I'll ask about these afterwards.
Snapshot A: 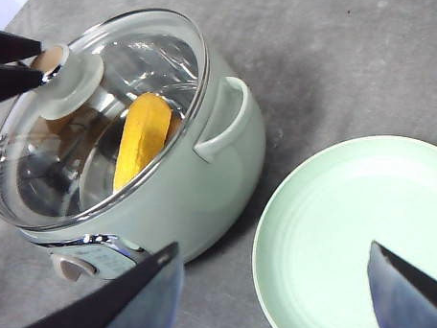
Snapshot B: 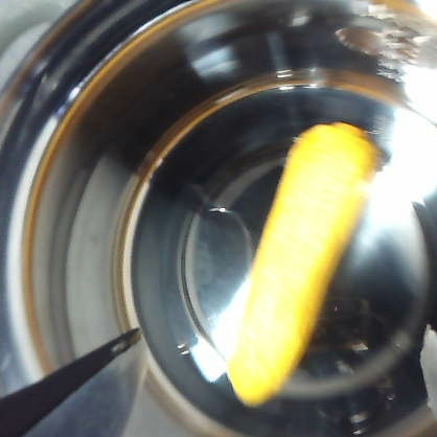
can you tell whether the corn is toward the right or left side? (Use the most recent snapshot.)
right

